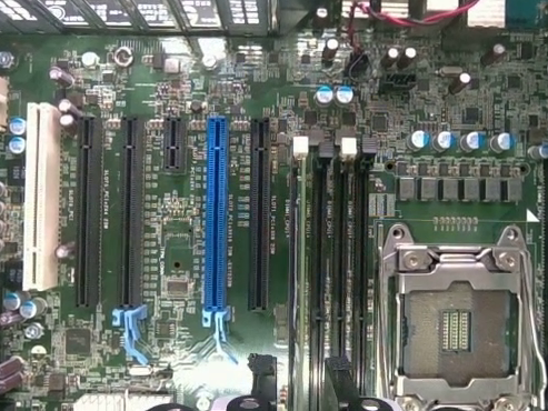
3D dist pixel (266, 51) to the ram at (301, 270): 109 millimetres
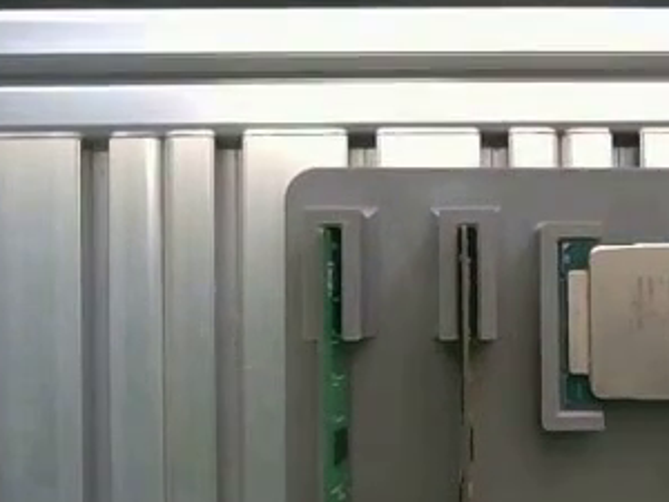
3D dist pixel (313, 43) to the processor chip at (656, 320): 130 millimetres
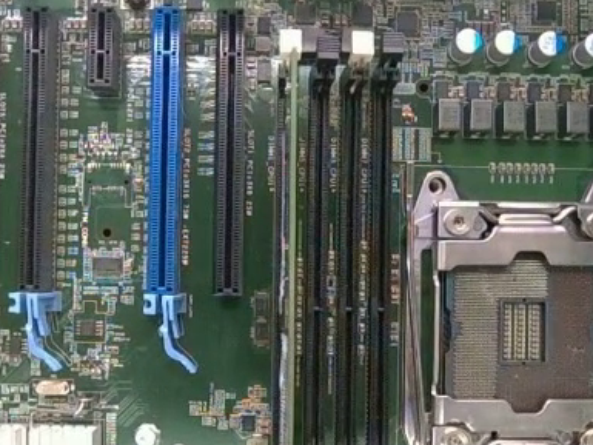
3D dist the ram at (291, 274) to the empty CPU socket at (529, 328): 80 millimetres
